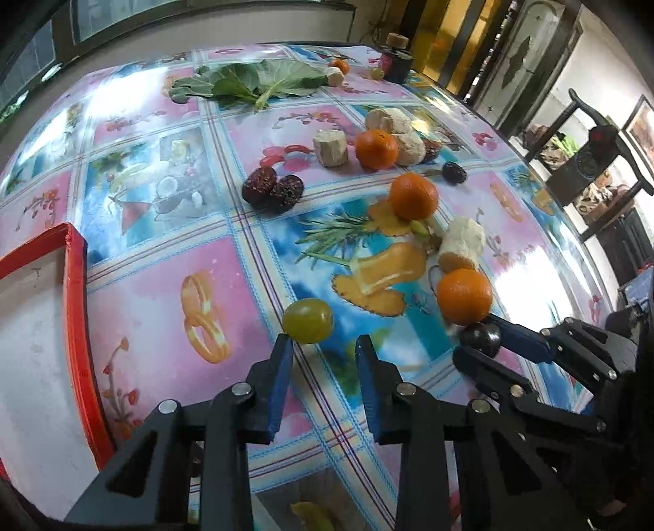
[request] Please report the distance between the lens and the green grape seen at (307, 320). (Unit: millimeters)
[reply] 114 mm
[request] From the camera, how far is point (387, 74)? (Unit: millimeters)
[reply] 303 mm
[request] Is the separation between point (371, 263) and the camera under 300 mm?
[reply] yep
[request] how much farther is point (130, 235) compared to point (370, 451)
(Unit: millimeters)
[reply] 28 mm
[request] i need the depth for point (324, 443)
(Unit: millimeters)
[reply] 104 mm
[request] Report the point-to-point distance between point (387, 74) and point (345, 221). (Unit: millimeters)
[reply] 335 mm
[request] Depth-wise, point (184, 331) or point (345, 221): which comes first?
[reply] point (184, 331)
